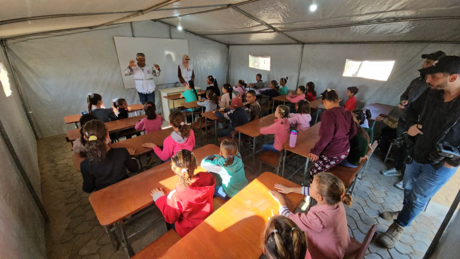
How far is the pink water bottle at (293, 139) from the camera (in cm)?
229.9
